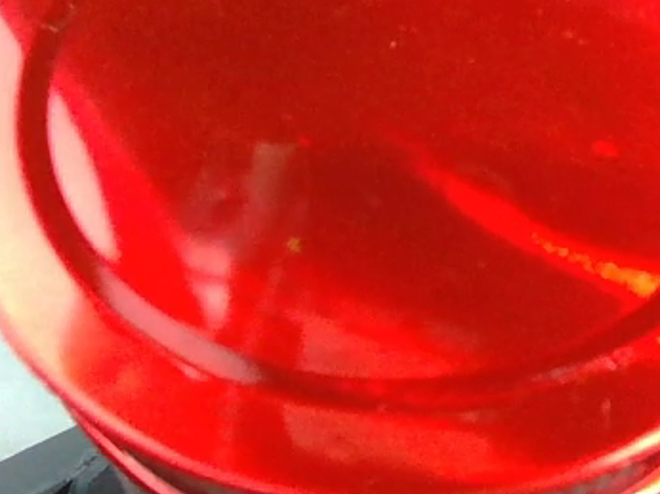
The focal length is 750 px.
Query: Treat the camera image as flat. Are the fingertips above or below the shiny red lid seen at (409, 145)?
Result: below
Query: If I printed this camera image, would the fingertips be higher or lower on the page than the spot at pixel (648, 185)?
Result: lower
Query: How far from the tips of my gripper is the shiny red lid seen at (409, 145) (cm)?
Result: approx. 9.8 cm
